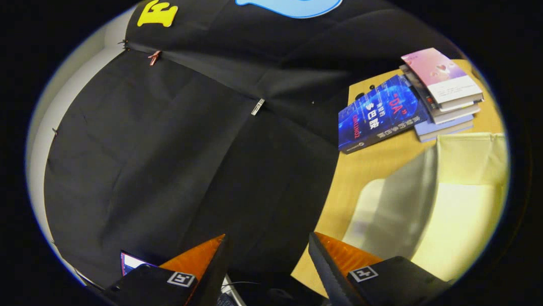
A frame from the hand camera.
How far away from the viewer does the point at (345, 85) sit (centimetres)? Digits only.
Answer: 67.0
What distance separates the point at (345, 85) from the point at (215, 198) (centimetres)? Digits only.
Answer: 84.9
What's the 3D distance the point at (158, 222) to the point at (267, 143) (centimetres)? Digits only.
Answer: 69.8
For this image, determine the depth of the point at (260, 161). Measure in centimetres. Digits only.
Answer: 81.3
